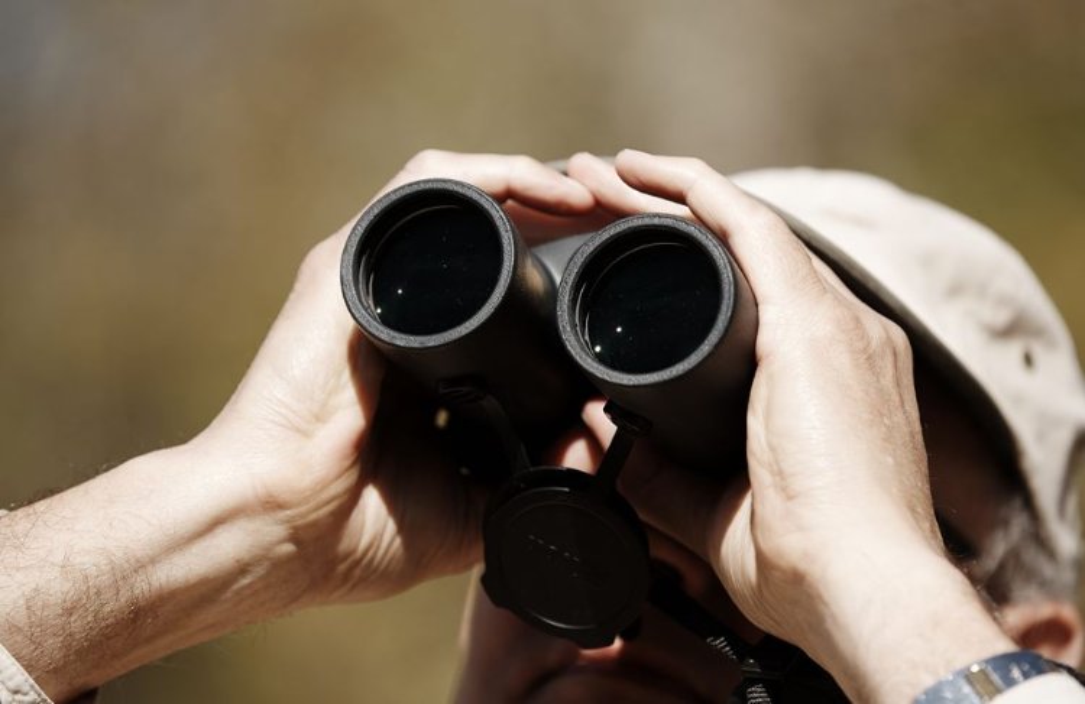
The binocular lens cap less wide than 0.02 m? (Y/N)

N

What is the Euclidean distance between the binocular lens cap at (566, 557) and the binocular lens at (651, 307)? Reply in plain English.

From the binocular lens cap at (566, 557) to the binocular lens at (651, 307) it is 0.081 m.

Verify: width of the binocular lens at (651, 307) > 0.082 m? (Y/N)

N

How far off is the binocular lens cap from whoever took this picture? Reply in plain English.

The depth at the binocular lens cap is 0.558 m.

